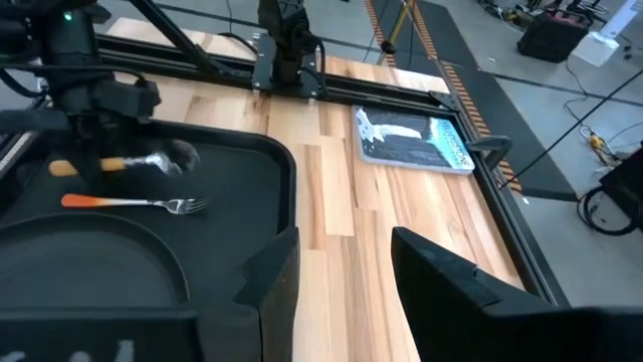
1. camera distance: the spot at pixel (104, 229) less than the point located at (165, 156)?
yes
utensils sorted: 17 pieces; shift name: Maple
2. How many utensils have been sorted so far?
17 pieces have been sorted so far.
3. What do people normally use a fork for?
A fork is normally used for picking up and eating food.
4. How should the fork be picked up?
By the handle, away from the prongs.
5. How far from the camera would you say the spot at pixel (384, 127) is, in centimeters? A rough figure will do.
~62 centimetres
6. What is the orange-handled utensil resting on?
It is resting in the black tray.
